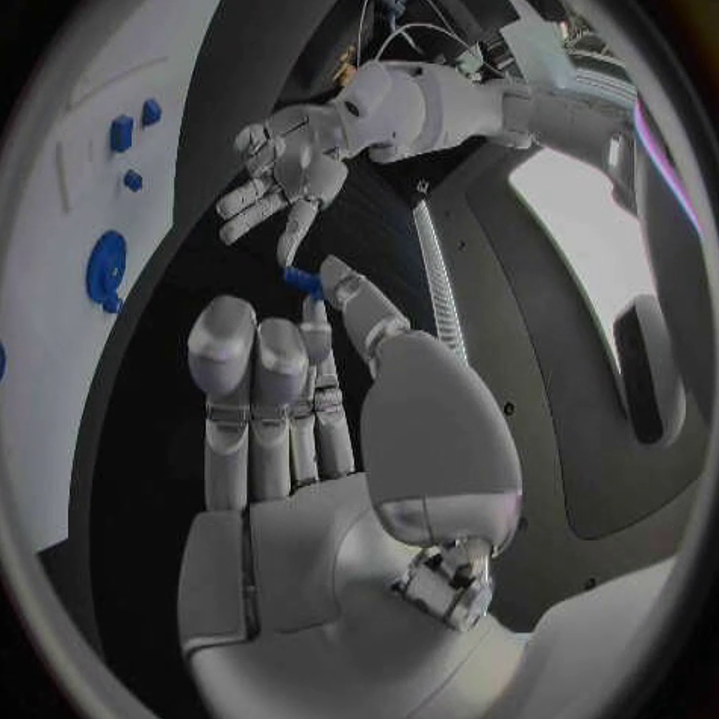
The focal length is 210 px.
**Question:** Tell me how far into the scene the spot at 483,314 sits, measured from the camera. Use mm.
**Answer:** 1512

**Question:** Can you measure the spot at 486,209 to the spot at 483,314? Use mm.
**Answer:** 1014

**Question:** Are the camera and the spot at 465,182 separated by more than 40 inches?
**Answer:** Yes

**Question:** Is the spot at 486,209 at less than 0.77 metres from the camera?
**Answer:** No

